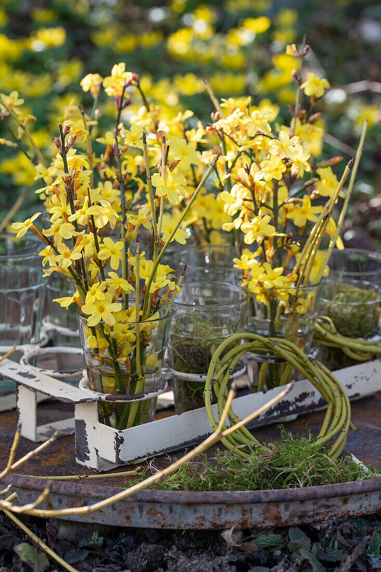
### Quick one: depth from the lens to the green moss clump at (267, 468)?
625 mm

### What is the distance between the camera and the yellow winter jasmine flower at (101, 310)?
602 mm

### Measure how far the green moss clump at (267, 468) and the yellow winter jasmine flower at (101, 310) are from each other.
153 mm

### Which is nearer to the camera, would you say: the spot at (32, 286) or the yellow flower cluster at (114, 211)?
the yellow flower cluster at (114, 211)

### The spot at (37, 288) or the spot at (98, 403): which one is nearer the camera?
the spot at (98, 403)

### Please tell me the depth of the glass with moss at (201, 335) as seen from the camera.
681 mm

